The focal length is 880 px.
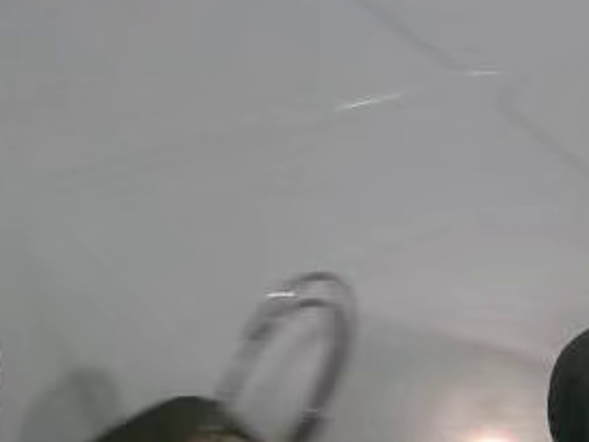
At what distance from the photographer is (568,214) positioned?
17.0cm

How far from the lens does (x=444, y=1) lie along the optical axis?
232 millimetres

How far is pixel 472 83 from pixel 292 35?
0.149 feet

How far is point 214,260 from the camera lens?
161mm

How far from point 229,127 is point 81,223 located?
0.041 m

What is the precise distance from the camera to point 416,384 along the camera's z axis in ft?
0.456

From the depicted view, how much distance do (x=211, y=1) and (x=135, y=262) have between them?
9.8 cm

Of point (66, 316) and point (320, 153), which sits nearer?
point (66, 316)

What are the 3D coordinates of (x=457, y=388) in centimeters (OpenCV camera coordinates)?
(2.5, 2.6, 13.9)

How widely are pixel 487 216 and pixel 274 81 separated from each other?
0.204 ft

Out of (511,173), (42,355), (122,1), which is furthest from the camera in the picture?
(122,1)

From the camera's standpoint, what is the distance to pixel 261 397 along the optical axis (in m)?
0.137

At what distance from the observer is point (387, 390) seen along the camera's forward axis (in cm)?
13.8

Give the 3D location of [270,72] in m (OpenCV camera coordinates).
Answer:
(-0.006, -0.034, 0.209)

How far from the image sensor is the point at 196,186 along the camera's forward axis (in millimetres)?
178

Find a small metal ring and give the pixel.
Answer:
[292, 342]

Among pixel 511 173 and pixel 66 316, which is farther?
pixel 511 173

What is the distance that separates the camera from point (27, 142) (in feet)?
0.621
